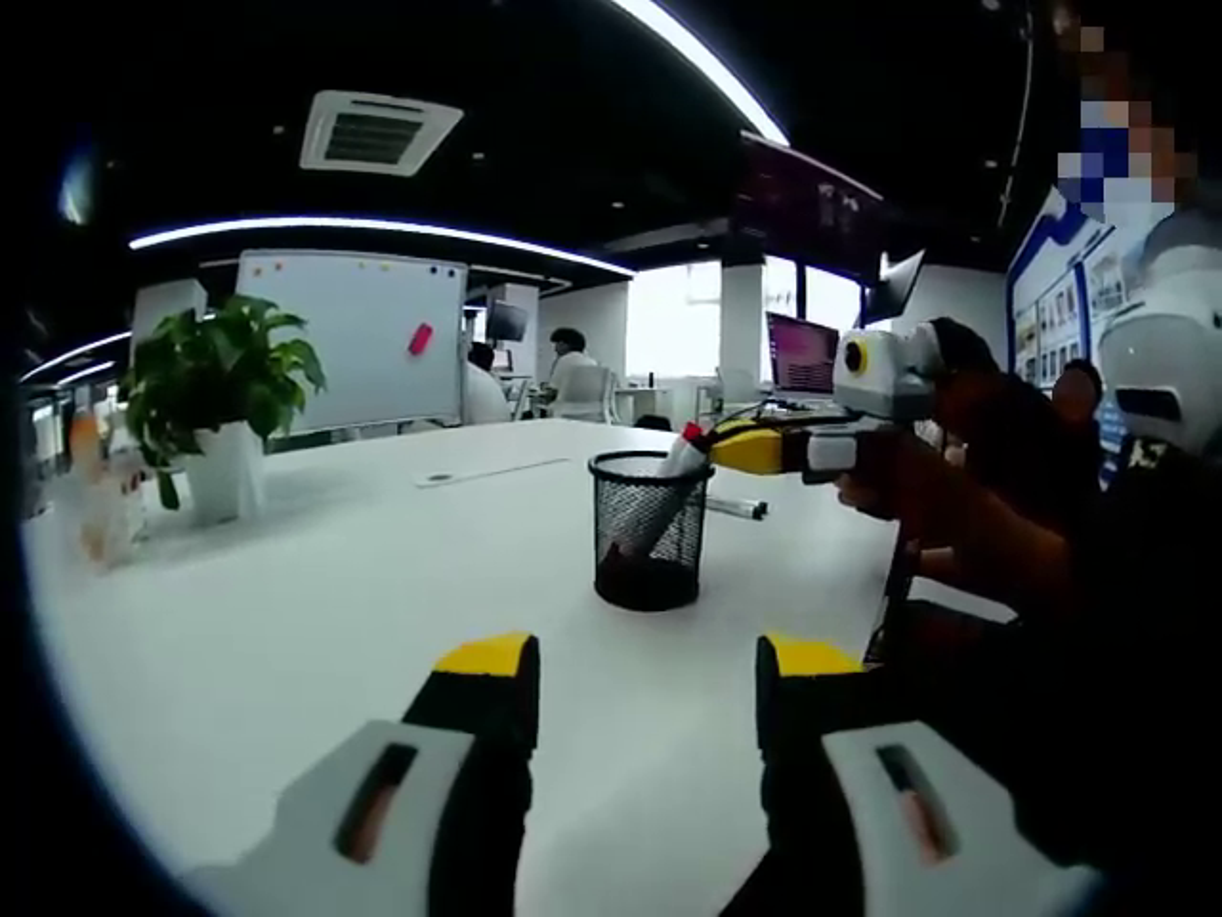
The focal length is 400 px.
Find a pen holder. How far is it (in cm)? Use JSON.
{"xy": [646, 514], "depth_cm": 25.5}
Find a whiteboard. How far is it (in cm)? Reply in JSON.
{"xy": [363, 304], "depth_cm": 104.7}
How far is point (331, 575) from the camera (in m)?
0.27
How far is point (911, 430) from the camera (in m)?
0.26
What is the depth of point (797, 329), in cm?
107.8
